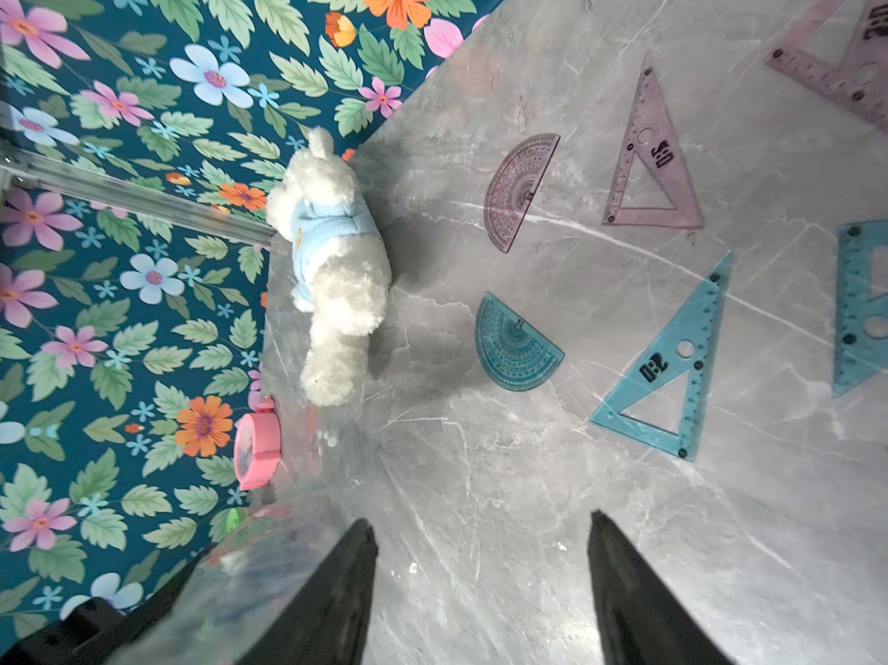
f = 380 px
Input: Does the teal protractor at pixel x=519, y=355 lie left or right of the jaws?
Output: right
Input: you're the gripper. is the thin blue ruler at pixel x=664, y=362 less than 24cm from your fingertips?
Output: yep
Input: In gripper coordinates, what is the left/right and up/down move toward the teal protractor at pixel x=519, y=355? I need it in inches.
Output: 1.5in right and 2.9in down
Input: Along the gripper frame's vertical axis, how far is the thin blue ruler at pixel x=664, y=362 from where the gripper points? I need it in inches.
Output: 1.4in down
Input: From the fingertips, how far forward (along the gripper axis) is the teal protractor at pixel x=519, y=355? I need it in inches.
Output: roughly 8.1in
